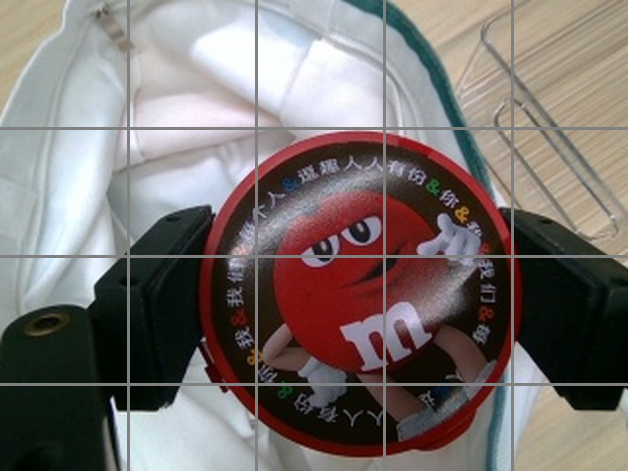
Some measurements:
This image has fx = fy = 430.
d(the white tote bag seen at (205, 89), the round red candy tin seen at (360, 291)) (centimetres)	22.2
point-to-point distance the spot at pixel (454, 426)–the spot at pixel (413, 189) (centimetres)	4.6
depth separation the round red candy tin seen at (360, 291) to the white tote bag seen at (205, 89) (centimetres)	18.3
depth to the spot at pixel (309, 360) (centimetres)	8.0
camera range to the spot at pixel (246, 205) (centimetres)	8.5
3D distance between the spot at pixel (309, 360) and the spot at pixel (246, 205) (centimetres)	3.2
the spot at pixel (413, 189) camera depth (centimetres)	8.3
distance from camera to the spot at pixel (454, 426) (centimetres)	7.9
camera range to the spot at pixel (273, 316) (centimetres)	8.1
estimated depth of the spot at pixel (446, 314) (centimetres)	8.1
